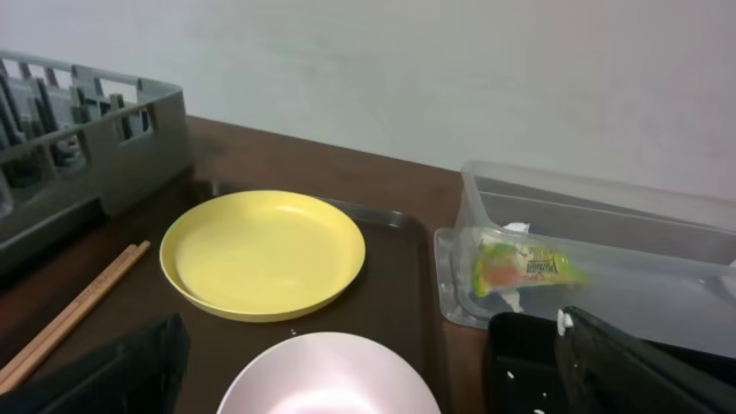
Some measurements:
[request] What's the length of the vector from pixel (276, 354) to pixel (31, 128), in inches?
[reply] 20.2 inches
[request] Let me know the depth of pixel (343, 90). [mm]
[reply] 585 millimetres
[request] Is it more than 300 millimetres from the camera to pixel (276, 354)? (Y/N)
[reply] N
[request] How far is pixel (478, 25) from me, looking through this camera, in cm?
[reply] 50.6 centimetres
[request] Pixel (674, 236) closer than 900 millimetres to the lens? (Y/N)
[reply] Y
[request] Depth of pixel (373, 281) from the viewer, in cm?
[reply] 35.6 centimetres
